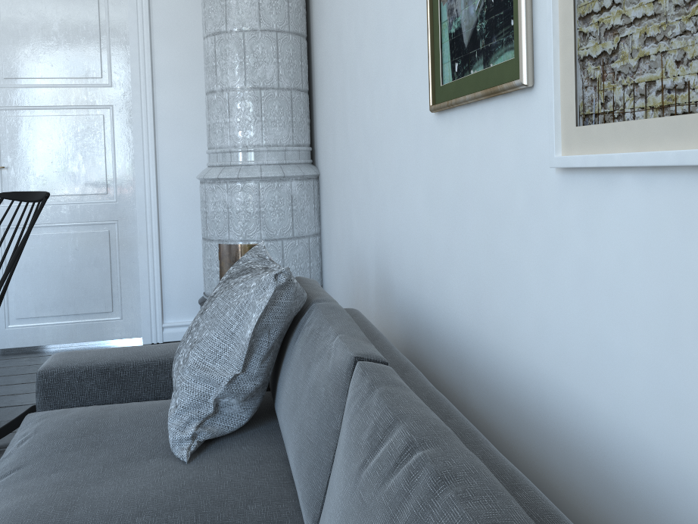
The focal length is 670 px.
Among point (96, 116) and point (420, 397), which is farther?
point (96, 116)

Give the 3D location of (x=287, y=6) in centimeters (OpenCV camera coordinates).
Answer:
(-34, -141, 357)

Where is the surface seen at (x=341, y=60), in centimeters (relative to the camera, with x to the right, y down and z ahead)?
(-4, -93, 300)

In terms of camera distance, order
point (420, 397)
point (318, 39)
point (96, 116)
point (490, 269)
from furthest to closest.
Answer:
1. point (96, 116)
2. point (318, 39)
3. point (490, 269)
4. point (420, 397)

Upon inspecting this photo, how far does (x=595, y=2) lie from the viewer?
1.00 m

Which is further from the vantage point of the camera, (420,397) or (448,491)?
(420,397)

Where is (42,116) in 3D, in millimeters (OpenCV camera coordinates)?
(-1865, -880, 4000)

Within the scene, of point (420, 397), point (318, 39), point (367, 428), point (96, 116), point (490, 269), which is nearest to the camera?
point (367, 428)

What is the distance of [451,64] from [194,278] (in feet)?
9.77

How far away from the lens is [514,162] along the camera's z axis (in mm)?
1326

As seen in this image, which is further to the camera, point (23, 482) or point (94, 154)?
point (94, 154)

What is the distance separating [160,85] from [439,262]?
285 cm

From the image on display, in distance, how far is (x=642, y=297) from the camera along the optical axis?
96cm

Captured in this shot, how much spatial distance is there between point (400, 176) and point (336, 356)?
36.2 inches

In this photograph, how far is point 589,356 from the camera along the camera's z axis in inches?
44.0

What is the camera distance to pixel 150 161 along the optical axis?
13.4ft

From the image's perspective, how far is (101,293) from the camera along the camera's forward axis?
13.8 ft

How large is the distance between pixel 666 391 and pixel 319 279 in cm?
301

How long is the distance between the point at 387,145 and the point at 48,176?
2658mm

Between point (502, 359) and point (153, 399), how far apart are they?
1.20 metres

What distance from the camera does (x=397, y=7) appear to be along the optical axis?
2.05 metres

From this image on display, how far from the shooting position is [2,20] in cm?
388

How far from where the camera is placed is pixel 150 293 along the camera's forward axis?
4201mm
